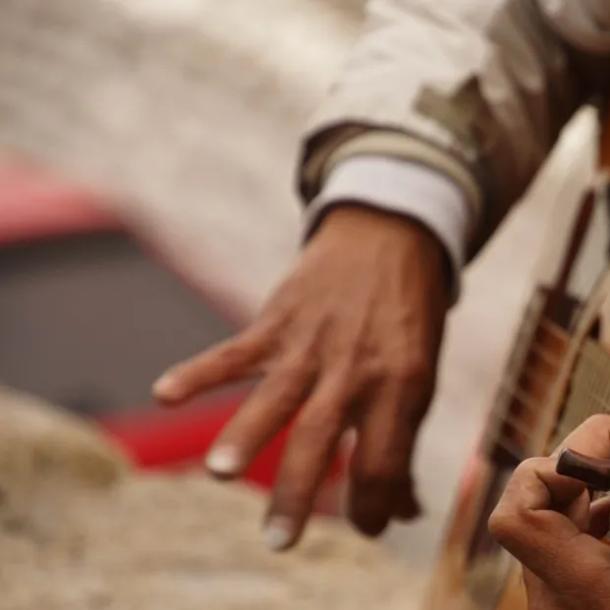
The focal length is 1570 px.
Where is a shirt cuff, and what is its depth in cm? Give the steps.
Pixel: (401, 199)
Edges: (330, 173), (469, 225)
Span in pixels = sqrt((469 - 330)**2 + (225 - 173)**2) = 148 px
Real span ~ 8.3 cm
Distance from the camera = focal length * real span / span in pixels = 1570 * 8.3 / 148 = 88.0 cm
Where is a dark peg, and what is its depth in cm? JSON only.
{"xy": [593, 471], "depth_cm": 54.3}
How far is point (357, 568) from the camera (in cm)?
119.4
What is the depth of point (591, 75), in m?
0.980
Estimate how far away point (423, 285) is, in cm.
87.2
